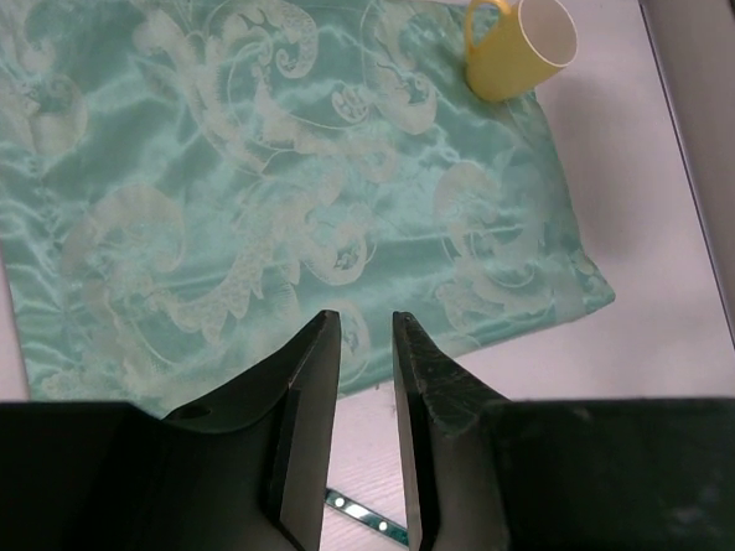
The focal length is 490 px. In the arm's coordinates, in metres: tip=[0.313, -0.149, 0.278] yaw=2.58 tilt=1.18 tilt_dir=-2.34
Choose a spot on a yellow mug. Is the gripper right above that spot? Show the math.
Yellow mug: at (523, 50)
Where the gripper would land: (228, 359)
Error right in the picture ≈ 0.241 m
Error up in the picture ≈ 0.293 m
Picture right, in the arm's axes = (cos(yaw), sin(yaw)) = (cos(2.58), sin(2.58)) = (-0.846, 0.533)
Picture up, in the arm's axes = (-sin(yaw), cos(yaw)) = (-0.533, -0.846)
Move = error right × picture right + error up × picture up = 0.241 × (-0.846, 0.533) + 0.293 × (-0.533, -0.846) = (-0.360, -0.119) m
Goal = tip + move = (0.313, -0.149) + (-0.360, -0.119) = (-0.047, -0.268) m
Length of the move = √((-0.360)² + (-0.119)²) = 0.379 m
Lined up (within 0.02 m)? 0.379 ≥ 0.02, so no
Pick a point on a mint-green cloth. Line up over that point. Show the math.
Mint-green cloth: at (226, 160)
Where the gripper would land: (228, 359)
Error right in the picture ≈ -0.014 m
Error up in the picture ≈ 0.165 m
Picture right, in the arm's axes = (cos(yaw), sin(yaw)) = (cos(2.58), sin(2.58)) = (-0.846, 0.533)
Picture up, in the arm's axes = (-sin(yaw), cos(yaw)) = (-0.533, -0.846)
Move = error right × picture right + error up × picture up = -0.014 × (-0.846, 0.533) + 0.165 × (-0.533, -0.846) = (-0.076, -0.147) m
Goal = tip + move = (0.313, -0.149) + (-0.076, -0.147) = (0.237, -0.296) m
Length of the move = √((-0.076)² + (-0.147)²) = 0.165 m
Already lined up (within 0.02 m)? 0.165 ≥ 0.02, so no
